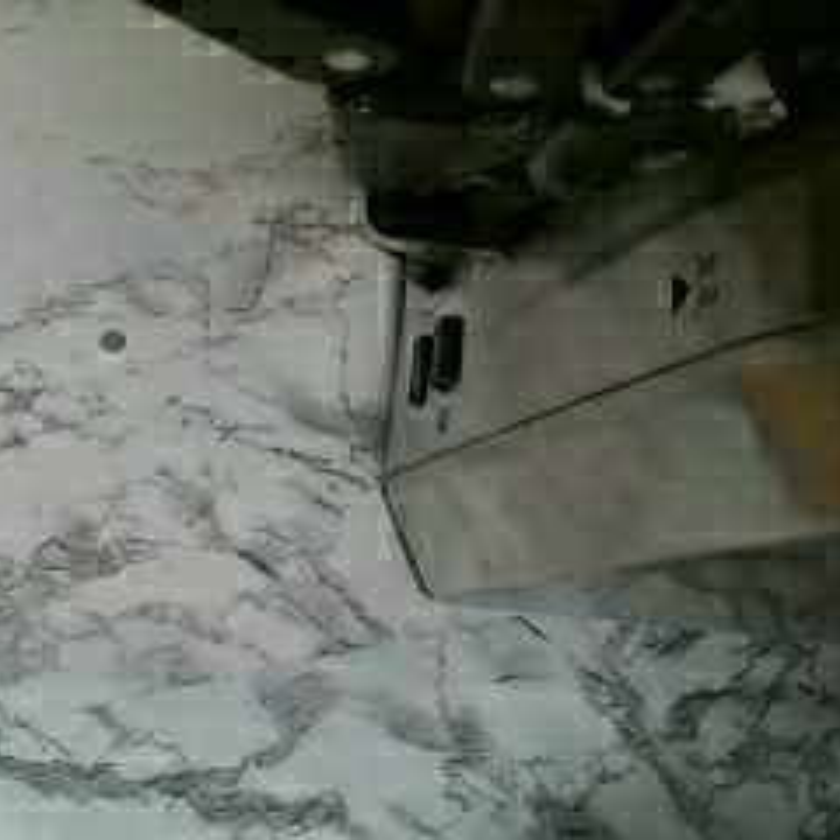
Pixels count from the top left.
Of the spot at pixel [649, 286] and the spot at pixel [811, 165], the spot at pixel [811, 165] is higher.
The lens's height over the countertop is twenty-six centimetres.
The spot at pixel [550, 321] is eleven centimetres above the countertop.
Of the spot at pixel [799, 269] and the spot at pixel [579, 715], the spot at pixel [579, 715] is lower.
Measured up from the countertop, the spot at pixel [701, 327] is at fourteen centimetres.
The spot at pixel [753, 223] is fifteen centimetres above the countertop.
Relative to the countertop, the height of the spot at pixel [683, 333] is fourteen centimetres.
